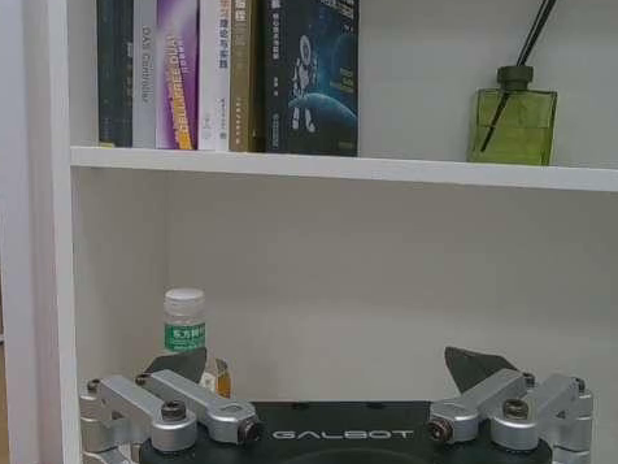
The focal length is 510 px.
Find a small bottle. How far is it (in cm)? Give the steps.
Location: (513, 122)
Edge pixels: (476, 111), (553, 120)
Span in pixels = sqrt((553 - 476)**2 + (120 - 111)**2) = 78 px
True span ~ 8.7 cm
Distance = focal length * true span / span in pixels = 510 * 8.7 / 78 = 56.9 cm
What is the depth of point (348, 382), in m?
0.694
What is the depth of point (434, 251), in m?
0.656
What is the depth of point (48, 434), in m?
0.769
